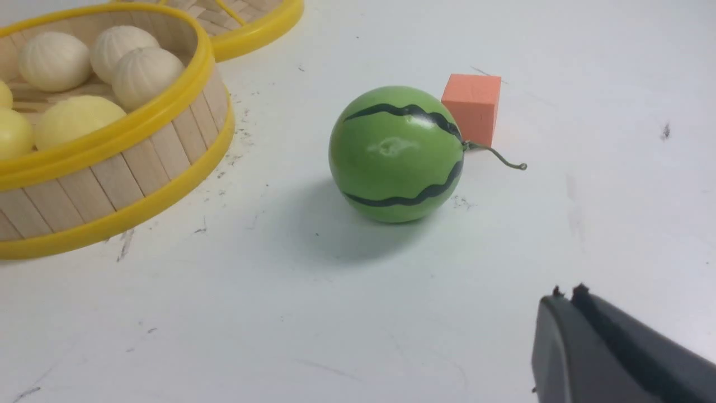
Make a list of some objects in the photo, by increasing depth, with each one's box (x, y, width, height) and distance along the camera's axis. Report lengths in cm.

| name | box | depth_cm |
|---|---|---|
| green toy watermelon | [329, 86, 197, 137] | 24.7 |
| yellow bamboo steamer basket | [0, 3, 234, 256] | 29.3 |
| yellow bun | [35, 95, 91, 56] | 30.8 |
| orange block | [441, 74, 60, 72] | 31.3 |
| yellow bun | [0, 108, 34, 52] | 31.4 |
| yellow bun | [0, 81, 13, 28] | 36.4 |

